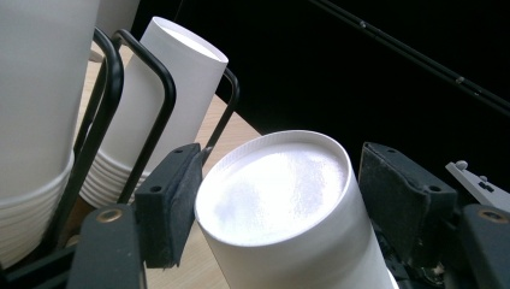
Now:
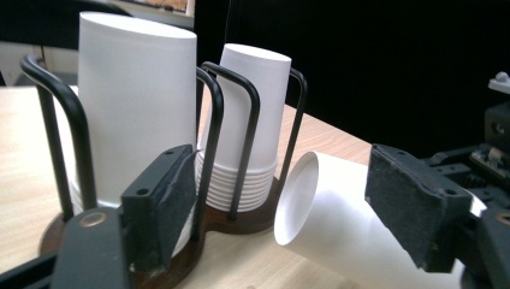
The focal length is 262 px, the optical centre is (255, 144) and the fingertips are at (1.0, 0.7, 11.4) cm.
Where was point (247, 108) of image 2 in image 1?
[159, 103]
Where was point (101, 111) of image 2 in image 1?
out of view
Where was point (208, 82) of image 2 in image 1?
[109, 57]
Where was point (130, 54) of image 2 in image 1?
out of view
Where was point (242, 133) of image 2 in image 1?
[147, 128]
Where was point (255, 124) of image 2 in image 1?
[165, 122]
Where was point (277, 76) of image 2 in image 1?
[205, 76]
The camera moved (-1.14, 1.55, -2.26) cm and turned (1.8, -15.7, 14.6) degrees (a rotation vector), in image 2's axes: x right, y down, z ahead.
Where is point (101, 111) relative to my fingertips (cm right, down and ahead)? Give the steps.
In image 1: out of view, so can't triangulate
Depth ≈ 12.1 cm
Right of the camera = (x - centre x) × depth / focal length = (101 - 255) × 12.1 / 262 = -7.1 cm
Down from the camera = (y - centre y) × depth / focal length = (111 - 144) × 12.1 / 262 = -1.5 cm
Offset = (right, down, depth) - fingertips = (-7.1, -1.5, 12.1) - (1.0, 0.7, 11.4) = (-8.1, -2.2, 0.7) cm
Would closing now pinch that exact spot? no
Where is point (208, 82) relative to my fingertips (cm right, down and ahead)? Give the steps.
In image 1: (109, 57)
Lens distortion: small
Without the rotation = (109, 57) rotated by (-1.8, 15.7, -14.6) degrees = (179, 101)
Parallax in x = 179 - 208 = -29 px
Pixels from centre = 179 - 255 = -76 px
Depth = (focal length × move right - pixels from centre × move ahead) / parallax = (262 × (-1.14) - (-76) × (-2.26)) / (-29) = (-298.68 - 171.76) / (-29) = -470.44 / (-29) = 16.2 cm
Right of the camera = (x - centre x) × depth / focal length = (208 - 255) × 16.2 / 262 = -2.9 cm
Down from the camera = (y - centre y) × depth / focal length = (82 - 144) × 16.2 / 262 = -3.8 cm
Offset = (right, down, depth) - fingertips = (-2.9, -3.8, 16.2) - (1.0, 0.7, 11.4) = (-3.9, -4.5, 4.8) cm
Would closing now pinch that exact spot? no
